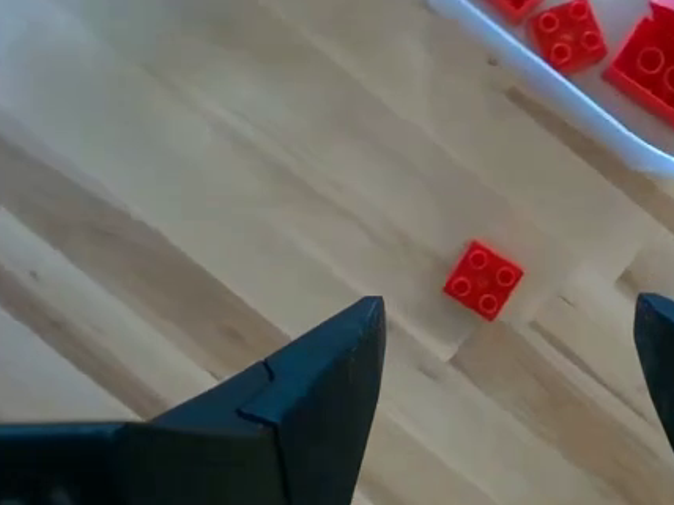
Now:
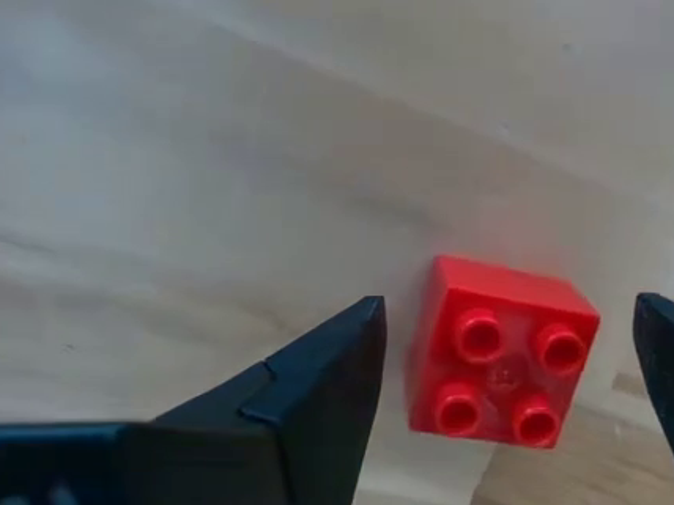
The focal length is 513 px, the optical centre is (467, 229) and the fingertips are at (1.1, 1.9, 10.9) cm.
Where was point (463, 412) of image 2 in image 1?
[463, 285]
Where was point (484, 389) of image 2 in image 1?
[474, 280]
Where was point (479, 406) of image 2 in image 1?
[470, 286]
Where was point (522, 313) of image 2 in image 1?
[498, 254]
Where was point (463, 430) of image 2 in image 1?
[461, 293]
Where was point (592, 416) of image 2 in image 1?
[514, 332]
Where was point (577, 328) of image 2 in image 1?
[514, 271]
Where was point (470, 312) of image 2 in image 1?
[478, 249]
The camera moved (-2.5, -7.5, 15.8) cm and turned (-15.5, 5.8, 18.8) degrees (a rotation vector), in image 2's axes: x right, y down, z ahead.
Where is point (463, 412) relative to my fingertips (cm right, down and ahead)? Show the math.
Match in image 1: (463, 285)
Lens distortion: small
With the camera's turn undone = (463, 285) rotated by (15.5, -5.8, -18.8) degrees = (407, 154)
Disparity in y = 154 - 412 = -258 px
Pixels from centre = 154 - 229 = -75 px
Depth = (focal length × move down - pixels from centre × move ahead) / disparity = (513 × (-7.5) - (-75) × 15.8) / (-258) = (-3847.5 - (-1185)) / (-258) = -2662.5 / (-258) = 10.3 cm
Right of the camera = (x - centre x) × depth / focal length = (463 - 467) × 10.3 / 513 = -0.1 cm
Down from the camera = (y - centre y) × depth / focal length = (412 - 229) × 10.3 / 513 = 3.7 cm
Offset = (right, down, depth) - fingertips = (-0.1, 3.7, 10.3) - (1.1, 1.9, 10.9) = (-1.2, 1.8, -0.6) cm
Is that point where the fingertips would close? maybe
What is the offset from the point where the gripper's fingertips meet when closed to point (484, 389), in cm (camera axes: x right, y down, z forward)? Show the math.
Match in image 1: (474, 280)
Lens distortion: small
With the camera's turn undone = (474, 280) rotated by (15.5, -5.8, -18.8) degrees = (416, 146)
Disparity in y = 146 - 389 = -243 px
Pixels from centre = 146 - 229 = -83 px
Depth = (focal length × move down - pixels from centre × move ahead) / disparity = (513 × (-7.5) - (-83) × 15.8) / (-243) = (-3847.5 - (-1311.4)) / (-243) = -2536.1 / (-243) = 10.4 cm
Right of the camera = (x - centre x) × depth / focal length = (484 - 467) × 10.4 / 513 = 0.3 cm
Down from the camera = (y - centre y) × depth / focal length = (389 - 229) × 10.4 / 513 = 3.2 cm
Offset = (right, down, depth) - fingertips = (0.3, 3.2, 10.4) - (1.1, 1.9, 10.9) = (-0.8, 1.3, -0.5) cm
Is that point where the fingertips would close? maybe
